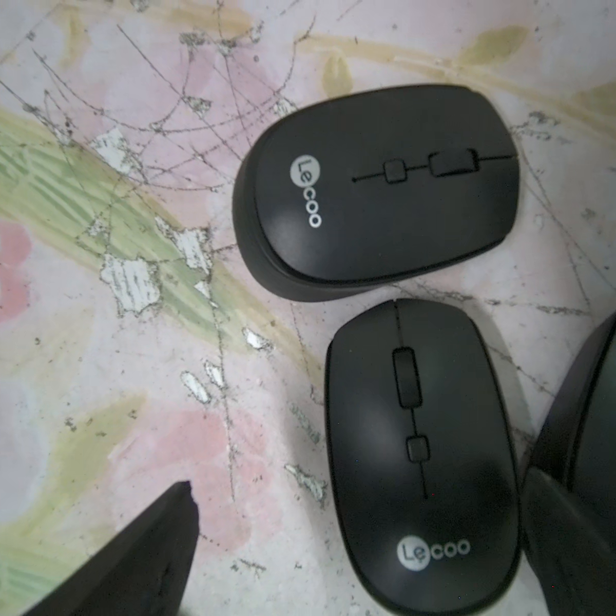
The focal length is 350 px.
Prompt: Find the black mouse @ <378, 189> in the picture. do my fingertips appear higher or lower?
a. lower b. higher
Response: a

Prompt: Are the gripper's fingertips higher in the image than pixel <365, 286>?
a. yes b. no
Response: b

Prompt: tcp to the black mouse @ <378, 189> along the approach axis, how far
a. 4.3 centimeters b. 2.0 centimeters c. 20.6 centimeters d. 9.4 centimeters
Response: a

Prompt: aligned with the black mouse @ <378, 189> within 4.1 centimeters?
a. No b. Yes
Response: a

